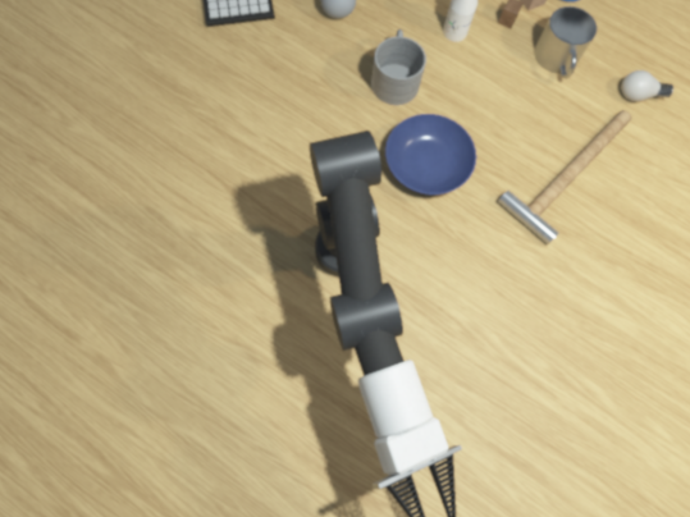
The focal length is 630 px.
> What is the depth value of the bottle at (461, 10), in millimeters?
1105 mm
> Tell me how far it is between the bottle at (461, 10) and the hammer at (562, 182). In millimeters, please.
355 mm
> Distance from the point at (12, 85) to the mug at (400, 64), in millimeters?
704 mm
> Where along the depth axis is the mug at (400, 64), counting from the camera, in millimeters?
1155 mm
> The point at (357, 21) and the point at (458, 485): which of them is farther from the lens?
the point at (357, 21)
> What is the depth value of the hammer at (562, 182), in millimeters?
1067 mm
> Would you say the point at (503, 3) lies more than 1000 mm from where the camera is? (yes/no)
yes
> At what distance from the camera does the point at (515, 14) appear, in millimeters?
1161 mm
